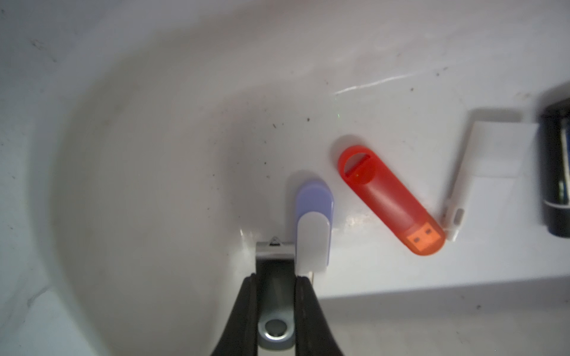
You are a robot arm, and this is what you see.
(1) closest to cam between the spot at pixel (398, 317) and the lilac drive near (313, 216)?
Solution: the lilac drive near (313, 216)
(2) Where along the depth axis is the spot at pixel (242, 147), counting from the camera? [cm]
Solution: 9.5 cm
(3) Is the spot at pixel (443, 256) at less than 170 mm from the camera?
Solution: yep
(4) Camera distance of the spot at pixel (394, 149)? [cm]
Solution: 9.0 cm
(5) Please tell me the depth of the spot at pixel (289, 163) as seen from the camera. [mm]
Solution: 96 mm
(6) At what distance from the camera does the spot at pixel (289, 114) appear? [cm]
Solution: 8.8 cm
